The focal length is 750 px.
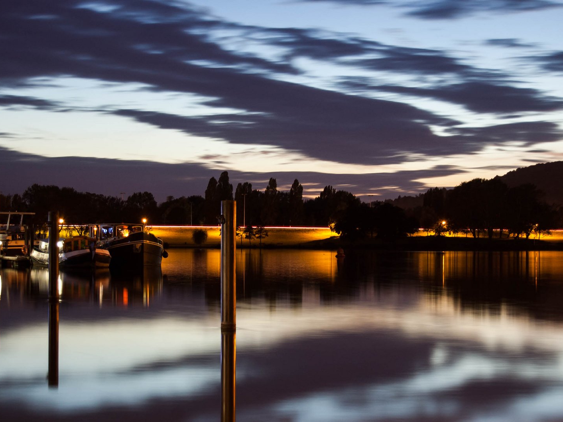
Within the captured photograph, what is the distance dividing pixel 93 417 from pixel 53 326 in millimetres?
6459

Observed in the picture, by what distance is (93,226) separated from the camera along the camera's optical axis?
64.7 metres

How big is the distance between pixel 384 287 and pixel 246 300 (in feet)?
29.4

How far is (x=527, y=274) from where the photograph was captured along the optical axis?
45.5 m

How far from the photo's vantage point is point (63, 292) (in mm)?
30492

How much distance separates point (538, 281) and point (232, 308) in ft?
106

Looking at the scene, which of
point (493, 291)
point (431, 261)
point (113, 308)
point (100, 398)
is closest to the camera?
point (100, 398)

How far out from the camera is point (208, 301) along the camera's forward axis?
26.8 m

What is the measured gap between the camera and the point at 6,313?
71.9 feet

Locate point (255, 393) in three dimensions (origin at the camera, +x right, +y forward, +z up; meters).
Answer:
(-0.40, 11.61, -2.82)

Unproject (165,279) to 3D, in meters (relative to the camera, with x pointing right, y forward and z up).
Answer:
(-6.04, 39.27, -3.61)

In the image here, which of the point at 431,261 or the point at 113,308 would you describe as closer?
the point at 113,308

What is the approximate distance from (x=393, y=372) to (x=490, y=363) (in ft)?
6.95

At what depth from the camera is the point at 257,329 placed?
18978 mm

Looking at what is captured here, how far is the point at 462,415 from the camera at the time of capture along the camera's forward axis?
10.2m

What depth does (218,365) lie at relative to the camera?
45.4 feet

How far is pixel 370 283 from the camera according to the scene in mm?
36562

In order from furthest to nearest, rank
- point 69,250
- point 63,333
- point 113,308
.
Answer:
point 69,250 → point 113,308 → point 63,333

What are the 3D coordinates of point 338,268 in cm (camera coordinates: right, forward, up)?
(411, 5444, -414)

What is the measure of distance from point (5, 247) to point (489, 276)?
3628cm

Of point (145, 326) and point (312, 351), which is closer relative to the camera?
point (312, 351)

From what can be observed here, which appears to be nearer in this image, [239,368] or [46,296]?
[239,368]

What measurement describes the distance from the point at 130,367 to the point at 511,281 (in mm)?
28785
